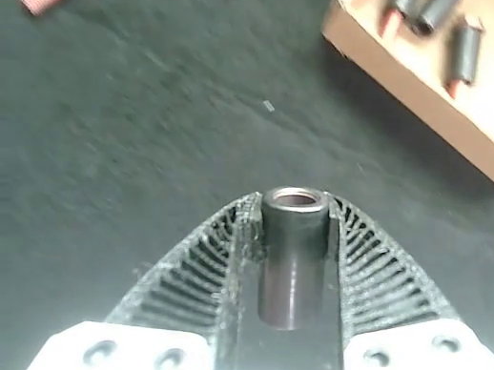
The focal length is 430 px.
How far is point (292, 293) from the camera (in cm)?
12.2
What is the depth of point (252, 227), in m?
0.12
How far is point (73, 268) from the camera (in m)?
0.22
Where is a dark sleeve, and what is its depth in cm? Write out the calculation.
Pixel: (291, 271)
Edge pixels: (292, 329), (297, 188)
Size in the image = sqrt((297 - 292)^2 + (329 - 188)^2) = 141 px
Physical size ≈ 4.0 cm
Depth = focal length * physical size / size in the image = 430 * 4.0 / 141 = 12.2 cm
